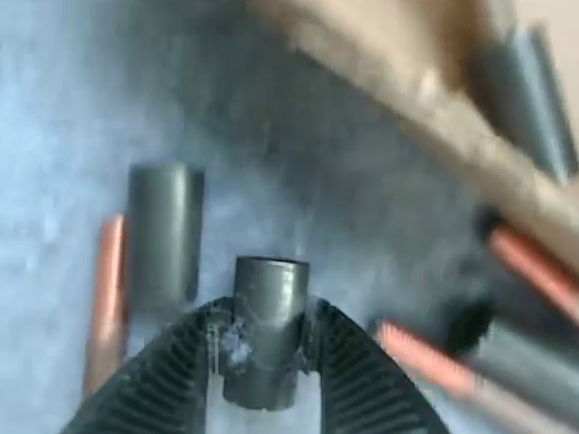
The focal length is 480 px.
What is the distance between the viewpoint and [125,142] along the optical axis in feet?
0.41

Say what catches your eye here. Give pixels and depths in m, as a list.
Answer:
- sleeve [164, 237]: 0.112 m

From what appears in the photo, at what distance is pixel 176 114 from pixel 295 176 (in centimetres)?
3.5

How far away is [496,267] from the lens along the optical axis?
125mm

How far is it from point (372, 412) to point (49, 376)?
9.6 centimetres

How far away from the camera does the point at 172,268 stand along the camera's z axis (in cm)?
11.3

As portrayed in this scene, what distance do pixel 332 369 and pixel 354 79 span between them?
69mm

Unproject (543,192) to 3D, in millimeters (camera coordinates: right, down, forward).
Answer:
(39, -4, 74)

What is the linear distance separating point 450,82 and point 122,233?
90 mm

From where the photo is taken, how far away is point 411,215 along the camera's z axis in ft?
0.41

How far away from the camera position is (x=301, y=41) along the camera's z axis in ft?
0.39

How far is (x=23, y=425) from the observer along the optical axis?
137 mm

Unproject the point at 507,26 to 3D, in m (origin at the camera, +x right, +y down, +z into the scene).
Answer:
(0.052, -0.045, 0.114)

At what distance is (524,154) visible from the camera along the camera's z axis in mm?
104

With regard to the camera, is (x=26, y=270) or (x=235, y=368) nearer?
(x=235, y=368)

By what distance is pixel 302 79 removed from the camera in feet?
0.40
